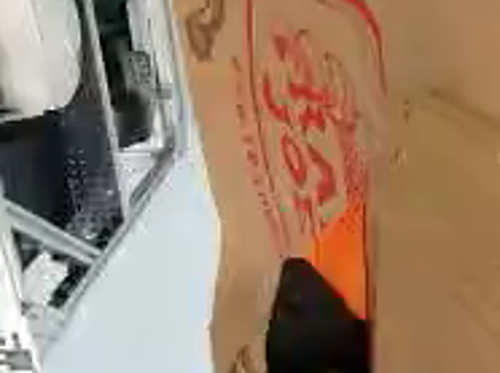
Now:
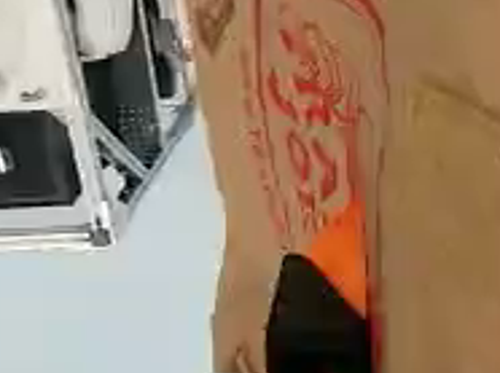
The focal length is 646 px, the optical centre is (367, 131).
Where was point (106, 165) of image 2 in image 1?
[32, 258]
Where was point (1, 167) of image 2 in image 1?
out of view
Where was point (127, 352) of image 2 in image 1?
out of view
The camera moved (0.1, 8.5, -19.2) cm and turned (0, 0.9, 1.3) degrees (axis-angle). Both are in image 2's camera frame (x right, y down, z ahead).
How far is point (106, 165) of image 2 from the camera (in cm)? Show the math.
Match in image 1: (32, 258)
Lens distortion: small
Corrected for the turn = (32, 258) rotated by (0, -0.9, -1.3) degrees = (22, 267)
Shift in y = 267 − 165 = 102 px
Pixels from centre = 267 − 131 = 136 px
Depth = (focal length × move down − pixels from centre × move ahead) ÷ shift = (646 × 8.5 − 136 × (-19.2)) ÷ 102 = (5491 − (-2611.2)) ÷ 102 = 8102.2 ÷ 102 = 79.4 cm
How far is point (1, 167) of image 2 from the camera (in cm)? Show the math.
Match in image 1: out of view, so can't triangulate
Estimated depth ≈ 75.2 cm
